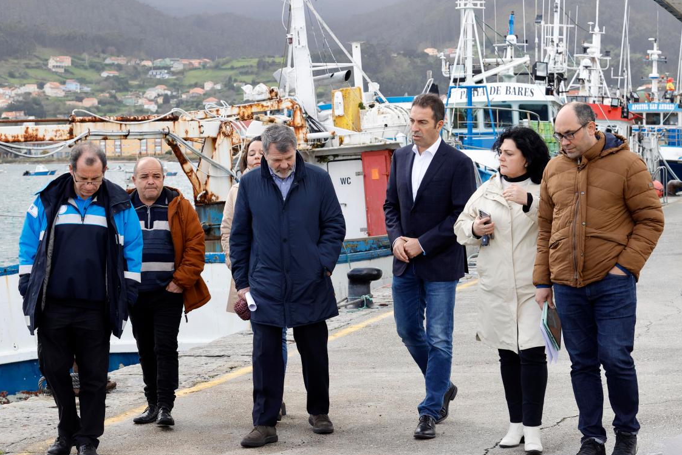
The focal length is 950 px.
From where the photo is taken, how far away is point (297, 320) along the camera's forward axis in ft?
18.7

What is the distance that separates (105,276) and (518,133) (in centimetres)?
249

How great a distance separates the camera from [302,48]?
19.2m

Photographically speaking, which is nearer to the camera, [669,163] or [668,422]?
[668,422]

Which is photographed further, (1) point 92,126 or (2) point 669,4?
(1) point 92,126

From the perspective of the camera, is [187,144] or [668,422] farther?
[187,144]

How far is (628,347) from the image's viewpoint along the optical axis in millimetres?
4756

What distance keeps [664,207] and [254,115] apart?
14509mm

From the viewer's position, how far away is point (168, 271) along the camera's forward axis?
20.6 ft

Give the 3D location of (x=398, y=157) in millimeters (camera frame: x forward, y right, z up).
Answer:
(6098, 372, 454)

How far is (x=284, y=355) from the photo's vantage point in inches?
241

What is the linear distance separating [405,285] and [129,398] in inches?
96.3

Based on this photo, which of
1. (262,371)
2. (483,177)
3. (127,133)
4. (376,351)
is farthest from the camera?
(483,177)

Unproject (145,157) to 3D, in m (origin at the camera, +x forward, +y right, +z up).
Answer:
(6.27, -1.30, 0.46)

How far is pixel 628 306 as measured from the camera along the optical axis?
473 centimetres

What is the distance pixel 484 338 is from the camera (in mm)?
5372

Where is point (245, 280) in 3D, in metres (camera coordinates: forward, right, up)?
(5.88, -0.60, -0.33)

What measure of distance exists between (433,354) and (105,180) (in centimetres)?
225

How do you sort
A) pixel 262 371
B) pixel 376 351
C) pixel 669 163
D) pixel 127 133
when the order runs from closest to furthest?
pixel 262 371, pixel 376 351, pixel 127 133, pixel 669 163

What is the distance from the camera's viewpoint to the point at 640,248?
184 inches

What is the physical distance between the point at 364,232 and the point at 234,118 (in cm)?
383

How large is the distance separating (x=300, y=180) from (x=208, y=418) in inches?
69.3

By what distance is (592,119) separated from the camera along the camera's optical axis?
479 cm
